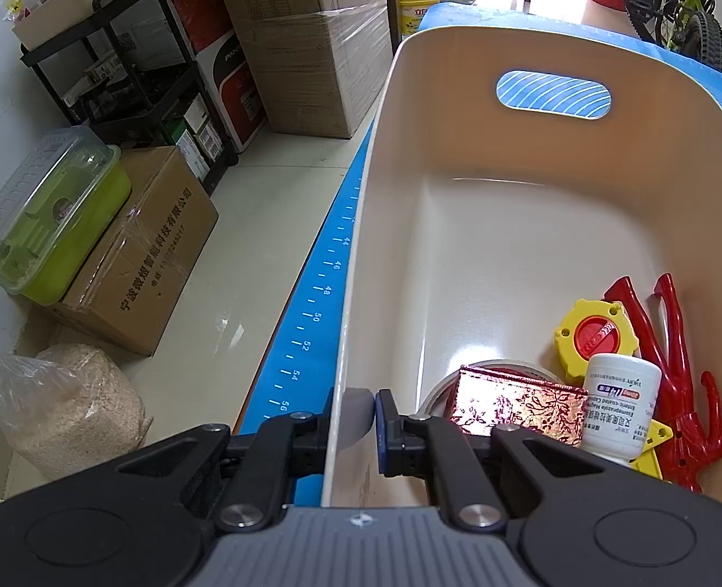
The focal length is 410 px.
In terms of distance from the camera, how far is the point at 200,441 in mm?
80

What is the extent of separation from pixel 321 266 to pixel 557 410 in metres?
0.172

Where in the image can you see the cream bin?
(362,250)

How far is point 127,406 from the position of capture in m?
0.639

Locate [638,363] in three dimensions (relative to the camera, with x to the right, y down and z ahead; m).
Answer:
(0.116, 0.029, 0.139)

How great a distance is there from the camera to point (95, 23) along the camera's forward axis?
47.3 centimetres

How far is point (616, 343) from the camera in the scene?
177mm

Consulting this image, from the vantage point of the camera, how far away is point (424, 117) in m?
0.237

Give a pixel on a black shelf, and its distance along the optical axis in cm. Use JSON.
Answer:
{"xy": [145, 87], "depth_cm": 73.1}

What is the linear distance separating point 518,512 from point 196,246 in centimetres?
87.9

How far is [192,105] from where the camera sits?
0.815m

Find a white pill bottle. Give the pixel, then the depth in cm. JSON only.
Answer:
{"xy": [617, 408], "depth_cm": 13.8}

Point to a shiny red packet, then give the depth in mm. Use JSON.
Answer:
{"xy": [520, 408], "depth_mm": 151}

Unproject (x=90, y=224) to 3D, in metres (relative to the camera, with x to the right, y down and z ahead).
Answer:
(-0.482, -0.125, 0.597)

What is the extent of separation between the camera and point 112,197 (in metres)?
0.633

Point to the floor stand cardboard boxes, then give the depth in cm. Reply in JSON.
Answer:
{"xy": [145, 250], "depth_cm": 69.5}

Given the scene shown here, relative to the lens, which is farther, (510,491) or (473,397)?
(473,397)

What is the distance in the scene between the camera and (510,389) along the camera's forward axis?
6.11 inches

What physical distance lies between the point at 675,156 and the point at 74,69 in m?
1.147

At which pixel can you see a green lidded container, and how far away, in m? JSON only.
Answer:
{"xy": [52, 218], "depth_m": 0.540}

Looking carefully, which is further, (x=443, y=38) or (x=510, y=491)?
(x=443, y=38)

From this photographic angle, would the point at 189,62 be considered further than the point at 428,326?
Yes

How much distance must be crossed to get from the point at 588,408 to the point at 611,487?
102mm
